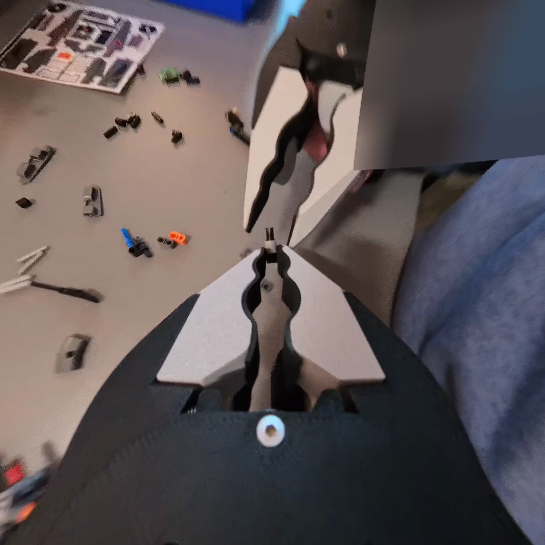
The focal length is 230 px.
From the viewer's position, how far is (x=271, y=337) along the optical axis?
20.3 centimetres

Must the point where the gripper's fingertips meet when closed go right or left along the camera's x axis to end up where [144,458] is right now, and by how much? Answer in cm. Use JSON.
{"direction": "left", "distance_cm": 2.5}

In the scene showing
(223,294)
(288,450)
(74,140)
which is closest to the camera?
(288,450)

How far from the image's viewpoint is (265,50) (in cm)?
32.1

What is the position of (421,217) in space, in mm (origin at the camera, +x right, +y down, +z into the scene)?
(266, -98, 407)

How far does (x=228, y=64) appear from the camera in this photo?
0.31 metres

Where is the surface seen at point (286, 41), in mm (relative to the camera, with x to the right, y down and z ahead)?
(9, -143, 142)

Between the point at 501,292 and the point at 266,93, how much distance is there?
0.19 m

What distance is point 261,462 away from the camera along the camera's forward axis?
0.04 meters

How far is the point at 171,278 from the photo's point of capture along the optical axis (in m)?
0.21

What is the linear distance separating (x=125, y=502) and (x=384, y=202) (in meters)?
0.29

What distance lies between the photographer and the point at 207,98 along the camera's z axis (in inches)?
11.23

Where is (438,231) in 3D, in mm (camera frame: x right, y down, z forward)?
(151, -37, 208)

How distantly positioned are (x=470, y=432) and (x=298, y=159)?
0.28 metres

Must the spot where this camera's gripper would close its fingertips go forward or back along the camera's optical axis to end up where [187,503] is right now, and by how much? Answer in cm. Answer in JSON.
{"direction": "back", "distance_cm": 11.2}

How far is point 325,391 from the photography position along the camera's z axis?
0.06m

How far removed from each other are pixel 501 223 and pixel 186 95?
0.35 meters

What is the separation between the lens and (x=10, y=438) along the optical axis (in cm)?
16.3

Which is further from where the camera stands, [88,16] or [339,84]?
[88,16]

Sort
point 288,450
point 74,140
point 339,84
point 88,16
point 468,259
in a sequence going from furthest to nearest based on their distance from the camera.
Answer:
1. point 88,16
2. point 74,140
3. point 468,259
4. point 339,84
5. point 288,450

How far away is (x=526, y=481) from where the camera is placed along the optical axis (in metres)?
0.11

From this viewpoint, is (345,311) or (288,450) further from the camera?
(345,311)

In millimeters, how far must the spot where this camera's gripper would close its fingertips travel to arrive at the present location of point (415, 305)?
137

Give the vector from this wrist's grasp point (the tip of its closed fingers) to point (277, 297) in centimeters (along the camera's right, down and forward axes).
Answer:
(0.5, 3.9, 6.3)

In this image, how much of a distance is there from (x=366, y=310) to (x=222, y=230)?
0.18 meters

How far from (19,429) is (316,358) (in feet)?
0.77
